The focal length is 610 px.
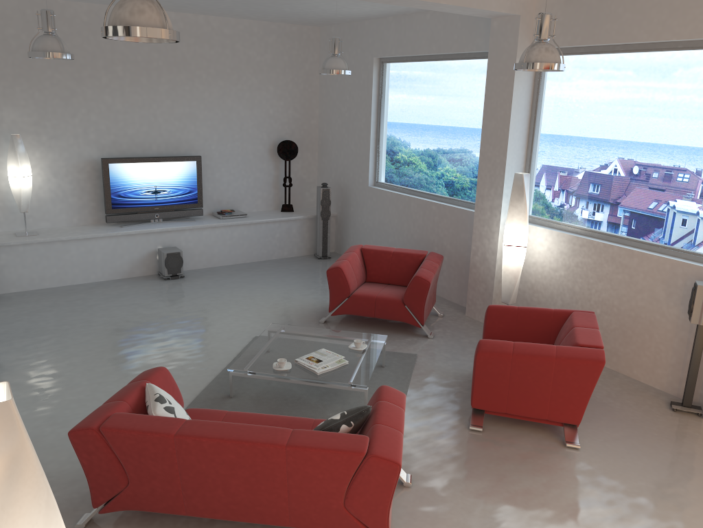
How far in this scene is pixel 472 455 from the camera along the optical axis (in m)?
4.39

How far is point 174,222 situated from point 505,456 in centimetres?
599

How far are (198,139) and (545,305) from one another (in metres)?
5.46

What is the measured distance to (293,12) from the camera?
26.3 ft

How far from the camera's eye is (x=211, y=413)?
4.06 meters

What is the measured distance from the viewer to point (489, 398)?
4.73 m

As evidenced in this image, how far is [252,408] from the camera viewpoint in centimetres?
493

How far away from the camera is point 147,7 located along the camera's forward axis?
296 centimetres

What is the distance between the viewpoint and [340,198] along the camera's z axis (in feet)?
31.7

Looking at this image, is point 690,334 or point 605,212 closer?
point 690,334

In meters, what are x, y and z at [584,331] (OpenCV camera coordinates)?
(1.85, 0.53, 4.83)

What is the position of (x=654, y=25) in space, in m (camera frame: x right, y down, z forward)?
(2.57, -2.02, 5.16)

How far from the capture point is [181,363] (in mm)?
5717

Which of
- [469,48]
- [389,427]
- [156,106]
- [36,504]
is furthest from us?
[156,106]

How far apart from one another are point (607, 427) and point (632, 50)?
10.9ft

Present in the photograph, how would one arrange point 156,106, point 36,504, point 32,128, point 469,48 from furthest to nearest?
1. point 156,106
2. point 32,128
3. point 469,48
4. point 36,504

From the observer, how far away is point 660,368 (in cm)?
549

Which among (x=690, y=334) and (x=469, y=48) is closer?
(x=690, y=334)

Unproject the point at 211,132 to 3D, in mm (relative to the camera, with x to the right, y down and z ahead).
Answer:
(-2069, -1947, 9016)

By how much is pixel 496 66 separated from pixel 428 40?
1443 mm

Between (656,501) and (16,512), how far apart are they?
3.87 metres

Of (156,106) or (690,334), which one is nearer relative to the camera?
(690,334)

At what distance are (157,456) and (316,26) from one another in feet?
25.8
